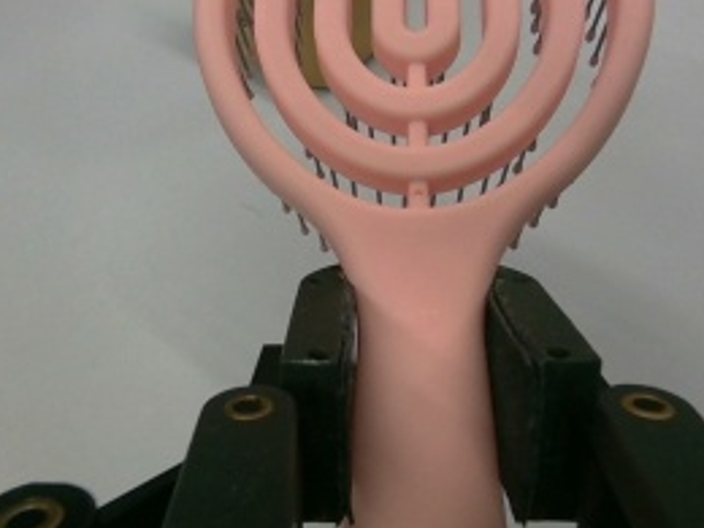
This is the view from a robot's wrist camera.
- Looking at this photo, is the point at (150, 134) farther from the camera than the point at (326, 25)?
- Yes
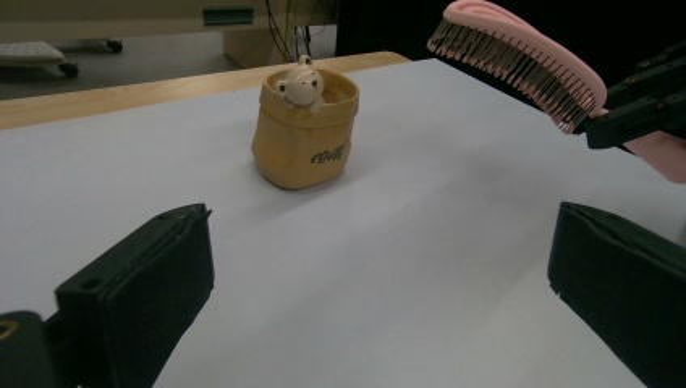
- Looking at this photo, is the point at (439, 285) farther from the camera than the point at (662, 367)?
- Yes
